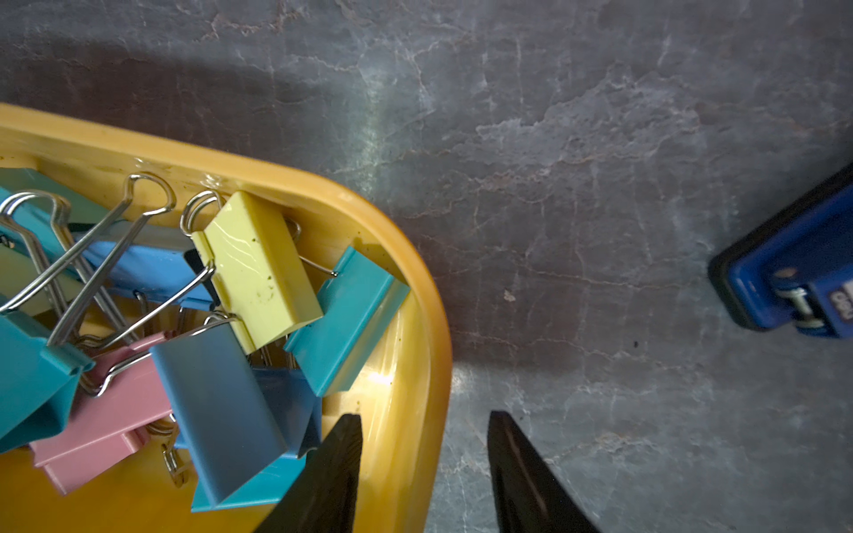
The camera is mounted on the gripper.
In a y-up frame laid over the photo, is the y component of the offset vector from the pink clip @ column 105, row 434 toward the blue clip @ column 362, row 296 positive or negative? Positive.
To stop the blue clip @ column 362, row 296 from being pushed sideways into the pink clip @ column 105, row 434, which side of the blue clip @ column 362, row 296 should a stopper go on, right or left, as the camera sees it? Left.
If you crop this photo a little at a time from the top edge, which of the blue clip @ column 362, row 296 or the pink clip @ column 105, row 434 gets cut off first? The blue clip.
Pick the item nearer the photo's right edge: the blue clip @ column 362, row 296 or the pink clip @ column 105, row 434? The blue clip.
